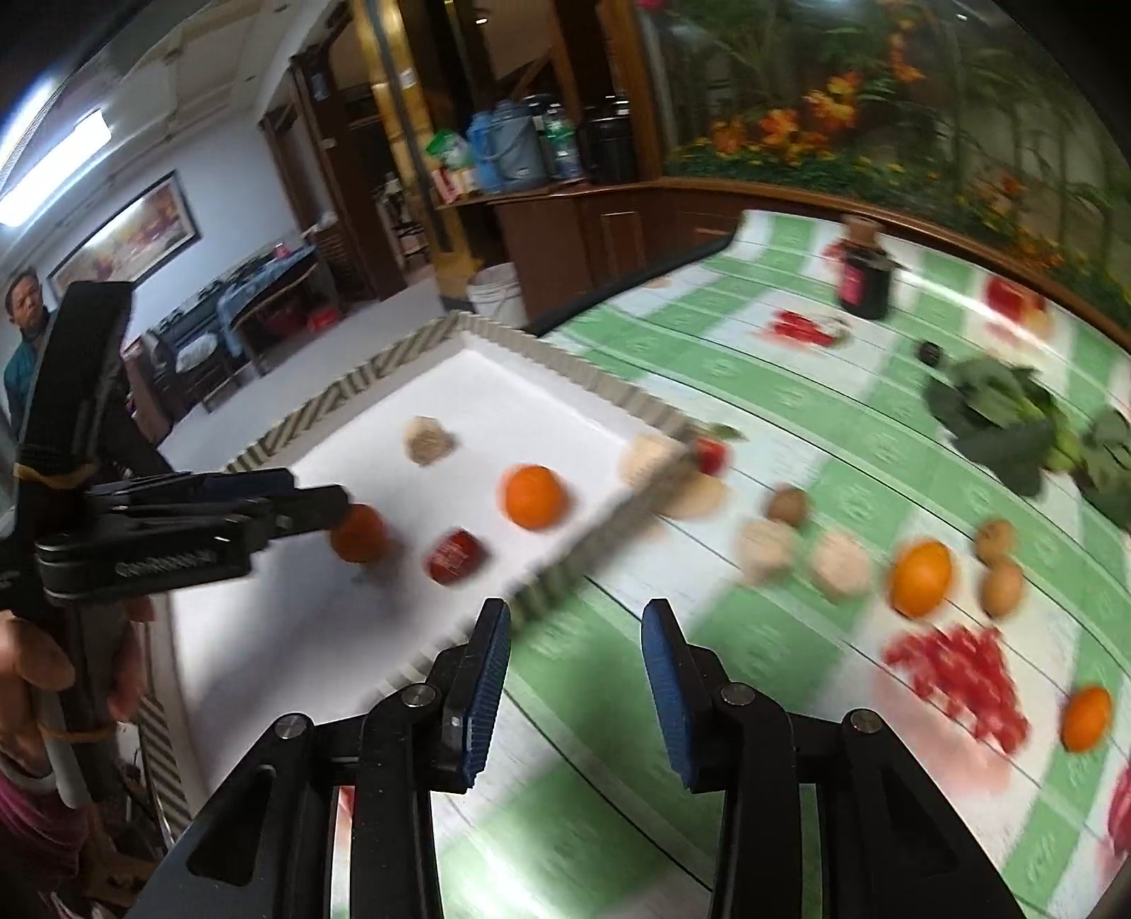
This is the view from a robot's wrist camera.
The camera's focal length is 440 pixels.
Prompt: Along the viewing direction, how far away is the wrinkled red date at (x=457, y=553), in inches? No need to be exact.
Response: about 7 inches

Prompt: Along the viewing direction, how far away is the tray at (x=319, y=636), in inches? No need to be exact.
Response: about 7 inches

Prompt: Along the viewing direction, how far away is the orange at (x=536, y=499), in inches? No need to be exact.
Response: about 8 inches

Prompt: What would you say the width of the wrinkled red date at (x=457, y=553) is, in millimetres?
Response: about 27 millimetres

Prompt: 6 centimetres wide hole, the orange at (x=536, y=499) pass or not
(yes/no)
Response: yes

